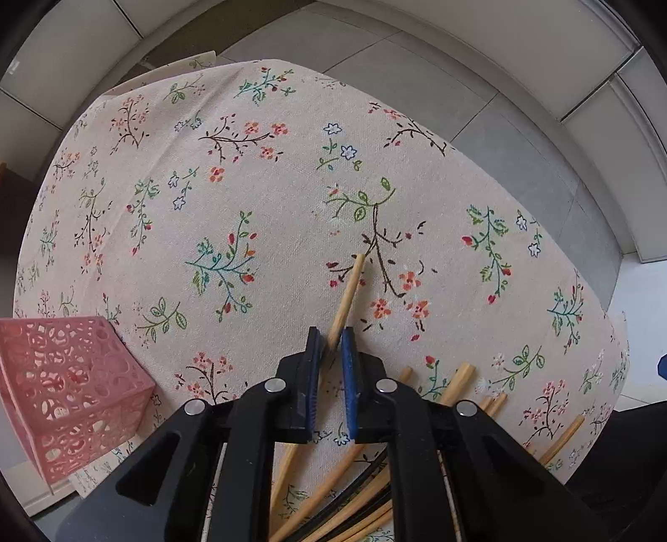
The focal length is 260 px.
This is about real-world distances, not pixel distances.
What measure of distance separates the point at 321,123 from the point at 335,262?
0.274ft

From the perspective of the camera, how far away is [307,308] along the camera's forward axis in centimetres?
12.6

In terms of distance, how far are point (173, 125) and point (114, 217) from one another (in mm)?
80

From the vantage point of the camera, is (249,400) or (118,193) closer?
(249,400)

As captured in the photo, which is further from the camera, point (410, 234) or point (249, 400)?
point (410, 234)

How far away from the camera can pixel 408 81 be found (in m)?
0.42

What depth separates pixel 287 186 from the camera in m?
0.13

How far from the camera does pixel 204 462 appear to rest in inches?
2.02

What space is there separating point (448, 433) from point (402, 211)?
10.5cm

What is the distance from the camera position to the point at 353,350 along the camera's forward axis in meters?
0.10

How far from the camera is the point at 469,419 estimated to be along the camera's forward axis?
61 millimetres

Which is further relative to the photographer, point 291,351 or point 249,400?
point 291,351

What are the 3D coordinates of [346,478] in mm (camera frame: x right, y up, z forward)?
(8, -123, 117)

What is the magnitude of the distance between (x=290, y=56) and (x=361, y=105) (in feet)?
1.68

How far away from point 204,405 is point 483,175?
17.7cm

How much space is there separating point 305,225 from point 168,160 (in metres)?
0.11

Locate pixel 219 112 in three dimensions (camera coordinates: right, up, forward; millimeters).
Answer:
(-77, 108, 140)

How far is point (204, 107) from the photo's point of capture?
0.14 m

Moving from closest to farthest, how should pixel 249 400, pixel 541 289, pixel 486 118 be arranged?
pixel 249 400 < pixel 541 289 < pixel 486 118

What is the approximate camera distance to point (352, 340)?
11.0 cm

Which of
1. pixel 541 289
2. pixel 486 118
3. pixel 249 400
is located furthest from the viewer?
pixel 486 118

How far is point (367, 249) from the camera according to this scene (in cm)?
12.8

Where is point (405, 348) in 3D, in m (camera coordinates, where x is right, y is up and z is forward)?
(0.037, -0.039, 0.123)
